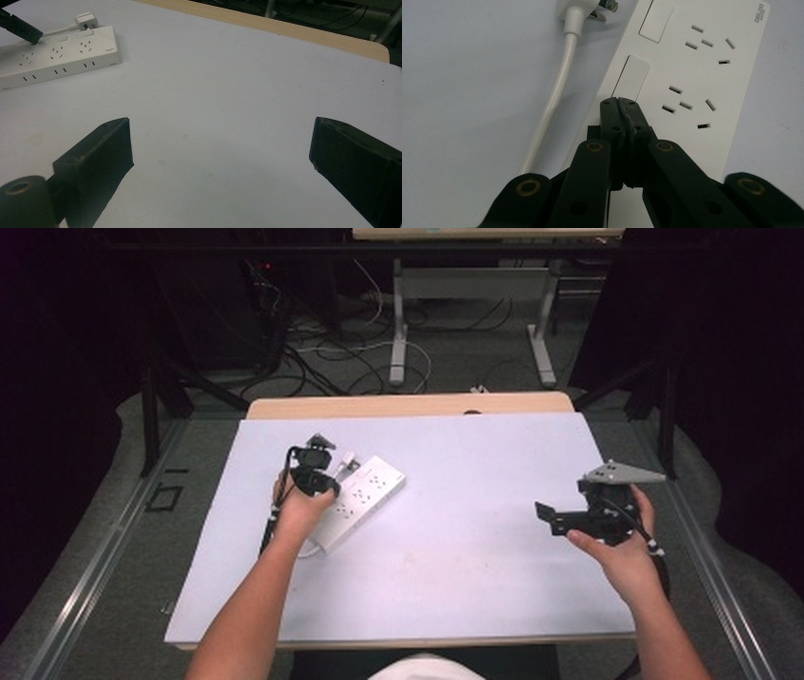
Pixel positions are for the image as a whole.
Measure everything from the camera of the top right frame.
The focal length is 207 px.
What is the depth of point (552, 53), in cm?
14.1
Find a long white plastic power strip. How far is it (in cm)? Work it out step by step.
Position in the image: (686, 71)
Edges: (608, 68), (741, 107)
Apparent size = √((741 - 608)² + (107 - 68)²) = 139 px
Physical size ≈ 8.5 cm
Depth = focal length · physical size / apparent size = 207 · 8.5 / 139 = 12.7 cm
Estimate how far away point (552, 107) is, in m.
0.114
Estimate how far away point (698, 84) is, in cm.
12.4
